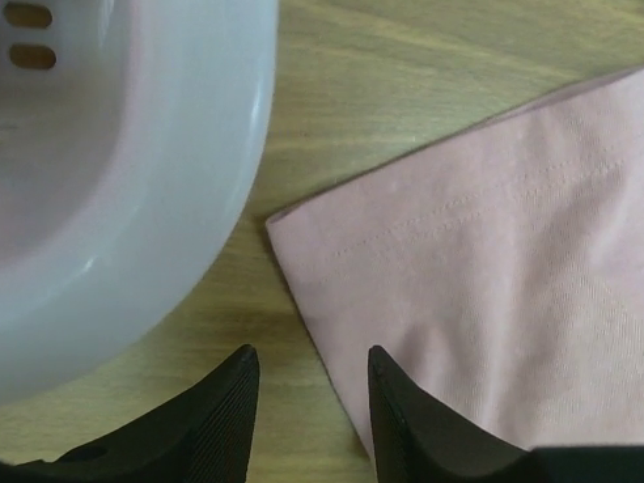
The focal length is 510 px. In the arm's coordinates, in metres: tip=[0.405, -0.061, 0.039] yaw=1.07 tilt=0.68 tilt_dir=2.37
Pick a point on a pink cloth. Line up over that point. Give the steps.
Pink cloth: at (545, 262)
Going straight down, the gripper lands at: (299, 336)
Gap right in the image ≈ 0.088 m
Gap up in the image ≈ 0.022 m
Image right, in the arm's axes = (cos(yaw), sin(yaw)) = (cos(1.07), sin(1.07)) = (0.480, 0.877)
Image up, in the arm's axes = (-sin(yaw), cos(yaw)) = (-0.877, 0.480)
Move = gap right * image right + gap up * image up = 0.088 * (0.480, 0.877) + 0.022 * (-0.877, 0.480) = (0.023, 0.088) m
Target = tip + move = (0.405, -0.061) + (0.023, 0.088) = (0.428, 0.027) m
Distance to move = sqrt(0.023^2 + 0.088^2) = 0.091 m
Lined up to begin with (within 0.02 m)? 0.091 >= 0.02, so no
